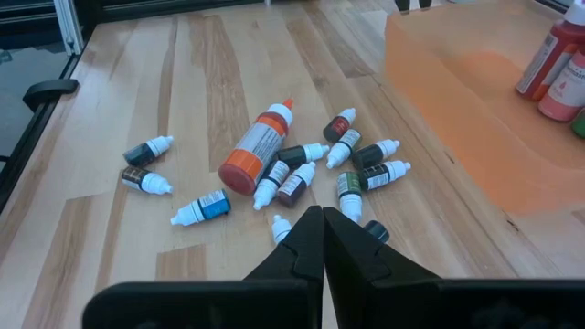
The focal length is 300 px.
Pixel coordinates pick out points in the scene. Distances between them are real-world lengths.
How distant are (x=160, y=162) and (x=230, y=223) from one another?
0.108 metres

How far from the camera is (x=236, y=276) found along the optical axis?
0.713ft

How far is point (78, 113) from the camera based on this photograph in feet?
1.161

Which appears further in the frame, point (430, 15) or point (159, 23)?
point (159, 23)

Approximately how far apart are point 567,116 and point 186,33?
0.520 m

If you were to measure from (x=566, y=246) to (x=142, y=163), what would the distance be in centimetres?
36.2

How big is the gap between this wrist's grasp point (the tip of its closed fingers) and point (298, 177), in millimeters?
145

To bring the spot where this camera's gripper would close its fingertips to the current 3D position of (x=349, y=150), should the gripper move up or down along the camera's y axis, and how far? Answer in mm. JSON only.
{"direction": "up", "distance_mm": 33}

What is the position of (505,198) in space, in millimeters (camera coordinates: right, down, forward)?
(171, 27, 238)

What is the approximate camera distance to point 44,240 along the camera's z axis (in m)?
0.242

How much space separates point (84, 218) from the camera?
255 mm

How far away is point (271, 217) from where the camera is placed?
0.249 meters

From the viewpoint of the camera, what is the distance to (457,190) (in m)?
0.259

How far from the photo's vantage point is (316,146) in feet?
0.918

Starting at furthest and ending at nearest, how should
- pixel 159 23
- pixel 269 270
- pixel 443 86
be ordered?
pixel 159 23, pixel 443 86, pixel 269 270

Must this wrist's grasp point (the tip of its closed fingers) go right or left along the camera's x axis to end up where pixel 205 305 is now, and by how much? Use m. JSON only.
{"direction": "left", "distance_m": 0.021}

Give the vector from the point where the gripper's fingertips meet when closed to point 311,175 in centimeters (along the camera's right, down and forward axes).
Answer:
(0.5, -1.0, 15.3)

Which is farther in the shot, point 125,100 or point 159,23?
point 159,23

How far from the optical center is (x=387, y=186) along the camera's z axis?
26.5cm

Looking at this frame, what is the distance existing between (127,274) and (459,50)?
441 millimetres

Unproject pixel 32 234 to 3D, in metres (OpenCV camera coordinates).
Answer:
(-0.219, 0.057, 0.247)

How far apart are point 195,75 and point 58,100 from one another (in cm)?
17.5

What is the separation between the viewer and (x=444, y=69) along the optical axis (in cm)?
27.0

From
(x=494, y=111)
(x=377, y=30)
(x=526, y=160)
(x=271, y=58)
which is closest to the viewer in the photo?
(x=526, y=160)

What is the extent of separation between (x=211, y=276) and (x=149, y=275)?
0.155 feet

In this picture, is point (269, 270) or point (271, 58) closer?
point (269, 270)

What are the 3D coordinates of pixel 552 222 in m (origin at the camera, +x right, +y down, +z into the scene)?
(0.207, 0.045, 0.234)
